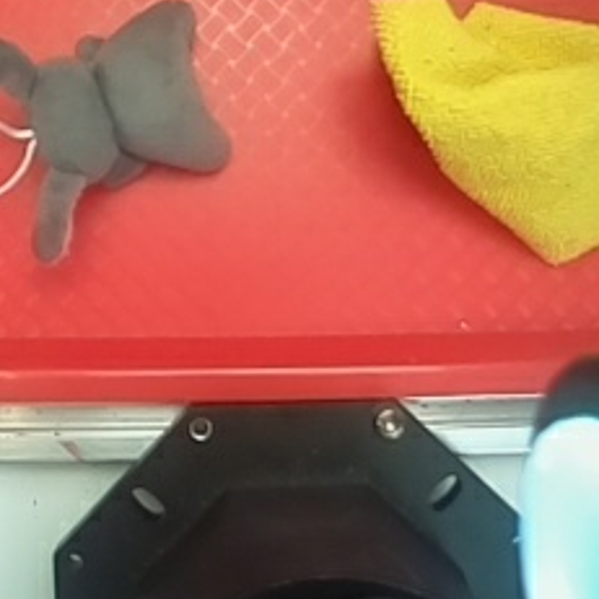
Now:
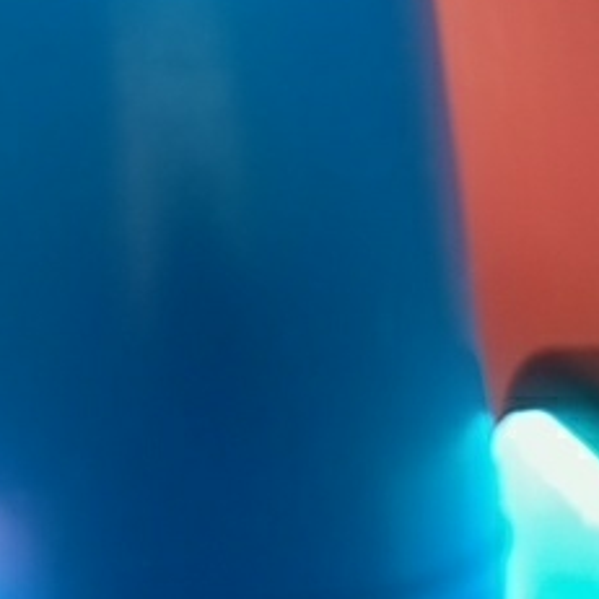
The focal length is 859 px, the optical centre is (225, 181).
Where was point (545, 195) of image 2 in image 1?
out of view
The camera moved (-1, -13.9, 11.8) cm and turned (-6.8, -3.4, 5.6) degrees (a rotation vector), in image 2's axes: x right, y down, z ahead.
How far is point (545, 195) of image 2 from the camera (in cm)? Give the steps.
Same point in image 1: out of view, so can't triangulate
Depth ≈ 15.6 cm
